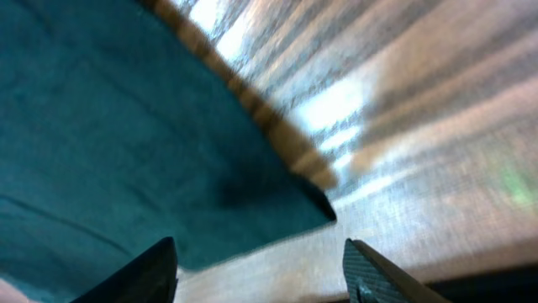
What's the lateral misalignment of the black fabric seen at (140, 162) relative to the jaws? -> 5.3cm to the left
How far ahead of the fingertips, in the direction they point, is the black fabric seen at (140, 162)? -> roughly 3.0cm
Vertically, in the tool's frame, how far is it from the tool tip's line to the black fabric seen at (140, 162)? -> 1.9cm up
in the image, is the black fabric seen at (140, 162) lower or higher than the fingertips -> higher
